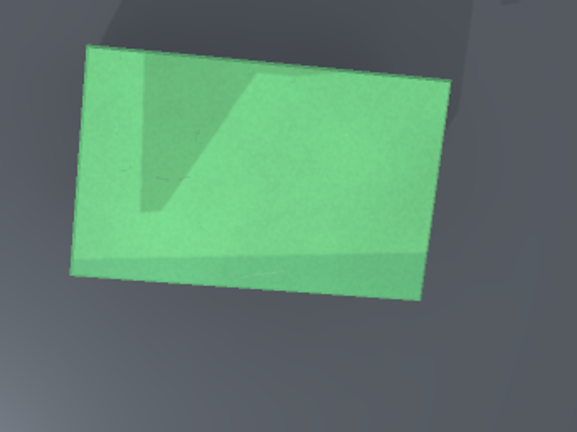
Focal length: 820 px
Judging by depth only, is the block @ 256,173 nearer to the viewer than point 461,232? yep
Where along the depth axis is point 337,340, counting from the camera? Give it in inches. A rough figure will do. Answer in a sentence. In this image, the depth of point 337,340 is roughly 7 inches.
Compute the depth of point 557,14 in camera coordinates. Give it in inches. A rough figure will do. Tell me briefly. The camera is separated from point 557,14 by 7 inches.
distance camera point 110,83
Give it in inches. A rough figure will do. Tell me briefly. Judging by eye, point 110,83 is 5 inches from the camera.
Please give distance of point 461,232 from point 557,14. Give it in inches. A rough figure will do. Answer in a sentence. The actual distance between point 461,232 and point 557,14 is close to 2 inches.
Figure out whether point 249,9 or point 115,56 is nearer the camera. Answer in a sentence. Of point 115,56 and point 249,9, the one in front from the camera's view is point 115,56.
